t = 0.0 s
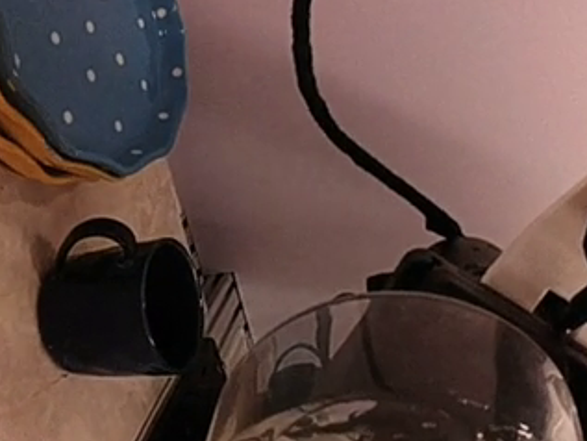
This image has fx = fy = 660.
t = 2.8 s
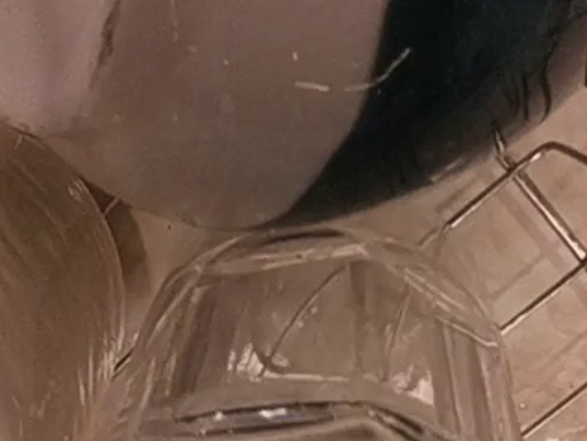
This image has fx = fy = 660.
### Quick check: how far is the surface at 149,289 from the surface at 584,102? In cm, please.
around 13.5 cm

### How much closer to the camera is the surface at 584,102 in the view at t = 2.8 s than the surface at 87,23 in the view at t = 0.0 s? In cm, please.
21.0 cm

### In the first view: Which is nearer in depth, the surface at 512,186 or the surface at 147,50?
the surface at 147,50

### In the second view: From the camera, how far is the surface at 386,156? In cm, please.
around 6.7 cm

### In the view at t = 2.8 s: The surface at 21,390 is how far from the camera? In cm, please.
around 8.6 cm

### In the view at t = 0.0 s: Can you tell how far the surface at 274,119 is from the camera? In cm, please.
around 67.2 cm

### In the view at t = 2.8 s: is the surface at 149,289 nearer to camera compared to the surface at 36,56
no

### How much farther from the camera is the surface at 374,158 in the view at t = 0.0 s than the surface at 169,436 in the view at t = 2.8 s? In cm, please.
59.1 cm

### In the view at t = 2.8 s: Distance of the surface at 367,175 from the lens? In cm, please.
around 6.9 cm

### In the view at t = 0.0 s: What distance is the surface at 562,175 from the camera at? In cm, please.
around 63.8 cm

